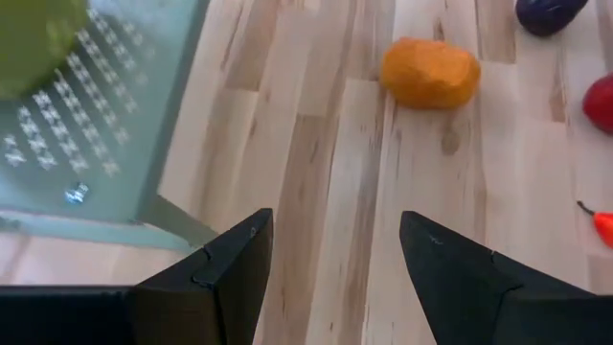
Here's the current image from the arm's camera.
With 6 inches more along my pointing direction, would I still be short of the orange oblong fruit at (431, 71)? True or false?
true

What 3D move, in the hand's own frame, puts the fingertips on the small fruit at (546, 15)? Report lengths in inches.
right by 9, then up by 4, then forward by 10

How far left or right should I steer the arm to line up with the orange oblong fruit at (431, 71)? Report lengths in inches.
right by 4

